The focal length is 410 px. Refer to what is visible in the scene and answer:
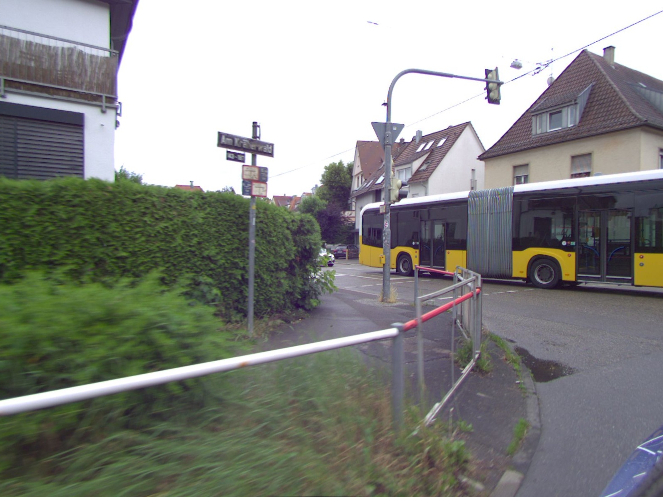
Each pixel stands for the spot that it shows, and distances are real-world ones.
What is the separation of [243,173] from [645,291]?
1234 centimetres

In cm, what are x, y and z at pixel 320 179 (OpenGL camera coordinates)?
(-192, 1086, -6670)

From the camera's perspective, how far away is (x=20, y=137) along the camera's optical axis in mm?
7694

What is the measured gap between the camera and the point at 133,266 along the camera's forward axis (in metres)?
4.89

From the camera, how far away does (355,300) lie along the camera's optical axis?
9693mm

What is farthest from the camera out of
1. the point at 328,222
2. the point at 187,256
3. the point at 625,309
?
the point at 328,222

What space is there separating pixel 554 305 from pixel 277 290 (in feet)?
21.7

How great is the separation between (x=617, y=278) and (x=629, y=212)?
2.83 m

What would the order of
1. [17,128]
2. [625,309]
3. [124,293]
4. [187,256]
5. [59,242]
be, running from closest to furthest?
[59,242]
[124,293]
[187,256]
[17,128]
[625,309]

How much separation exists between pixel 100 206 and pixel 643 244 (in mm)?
12918

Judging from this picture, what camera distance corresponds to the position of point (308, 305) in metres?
7.98

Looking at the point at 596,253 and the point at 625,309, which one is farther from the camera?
the point at 596,253

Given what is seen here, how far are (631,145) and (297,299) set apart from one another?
2290cm

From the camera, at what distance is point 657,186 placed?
36.2 ft

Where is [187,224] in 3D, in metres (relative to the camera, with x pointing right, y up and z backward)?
(-1.90, 0.31, -5.38)

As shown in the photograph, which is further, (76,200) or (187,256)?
(187,256)

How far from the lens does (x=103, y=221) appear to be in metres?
4.66

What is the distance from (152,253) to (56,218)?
110cm

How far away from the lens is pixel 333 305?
865cm

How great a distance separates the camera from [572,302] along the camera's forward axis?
981 cm

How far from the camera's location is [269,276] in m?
6.56

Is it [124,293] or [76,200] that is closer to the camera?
[76,200]

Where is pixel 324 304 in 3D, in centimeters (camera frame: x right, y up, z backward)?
(-16, -114, -871)
